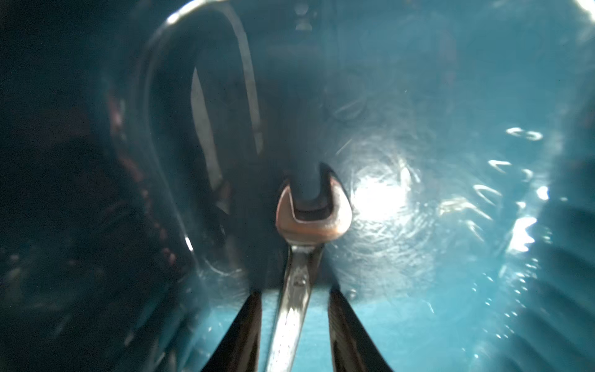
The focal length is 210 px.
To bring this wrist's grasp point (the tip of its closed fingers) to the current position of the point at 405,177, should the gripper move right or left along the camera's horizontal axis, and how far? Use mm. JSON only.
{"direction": "right", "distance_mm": 37}

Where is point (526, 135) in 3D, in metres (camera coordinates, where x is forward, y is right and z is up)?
(0.064, 0.072, 0.014)

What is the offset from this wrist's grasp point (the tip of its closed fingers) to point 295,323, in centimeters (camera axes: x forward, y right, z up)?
(0.1, 0.0, -1.0)

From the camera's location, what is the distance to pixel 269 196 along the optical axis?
75 millimetres

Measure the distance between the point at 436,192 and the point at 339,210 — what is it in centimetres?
3.4

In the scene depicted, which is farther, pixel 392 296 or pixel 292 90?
pixel 392 296

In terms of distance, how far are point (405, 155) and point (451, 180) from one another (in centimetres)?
2.0

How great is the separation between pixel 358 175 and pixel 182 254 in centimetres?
7.3

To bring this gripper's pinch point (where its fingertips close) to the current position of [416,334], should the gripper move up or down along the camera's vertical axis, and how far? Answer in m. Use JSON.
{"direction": "down", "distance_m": 0.020}

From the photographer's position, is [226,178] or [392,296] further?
[392,296]

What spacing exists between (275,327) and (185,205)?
68 mm

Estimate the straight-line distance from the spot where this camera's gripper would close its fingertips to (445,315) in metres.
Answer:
0.072

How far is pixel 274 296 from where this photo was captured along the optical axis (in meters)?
0.093

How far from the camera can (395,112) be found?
0.063m

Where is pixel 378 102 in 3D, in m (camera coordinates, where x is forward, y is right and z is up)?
(0.063, 0.025, 0.023)

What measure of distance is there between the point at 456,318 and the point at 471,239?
4.4 cm

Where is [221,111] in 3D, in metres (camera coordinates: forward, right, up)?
(0.064, -0.023, 0.021)

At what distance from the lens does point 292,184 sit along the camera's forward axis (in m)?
0.073

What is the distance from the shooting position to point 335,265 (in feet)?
0.285

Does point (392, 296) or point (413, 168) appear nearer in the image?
point (413, 168)

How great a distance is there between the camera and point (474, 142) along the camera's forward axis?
0.066 m

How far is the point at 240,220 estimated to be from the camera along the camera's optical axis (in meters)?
0.079

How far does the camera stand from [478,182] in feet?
0.234

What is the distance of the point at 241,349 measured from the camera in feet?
0.211

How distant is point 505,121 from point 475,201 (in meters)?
0.026
